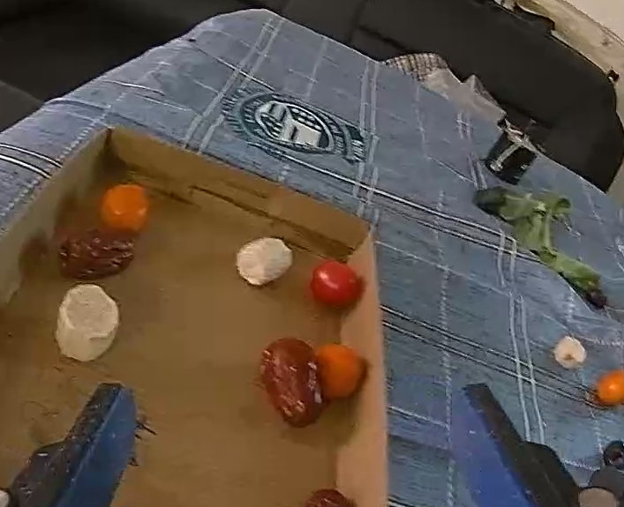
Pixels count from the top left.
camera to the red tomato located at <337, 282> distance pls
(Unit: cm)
35.1
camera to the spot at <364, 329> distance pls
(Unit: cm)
32.6
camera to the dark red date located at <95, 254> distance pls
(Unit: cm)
28.3
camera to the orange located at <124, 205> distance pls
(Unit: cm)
31.7
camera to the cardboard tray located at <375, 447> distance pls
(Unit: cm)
25.2
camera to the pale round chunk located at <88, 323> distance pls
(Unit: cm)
24.3
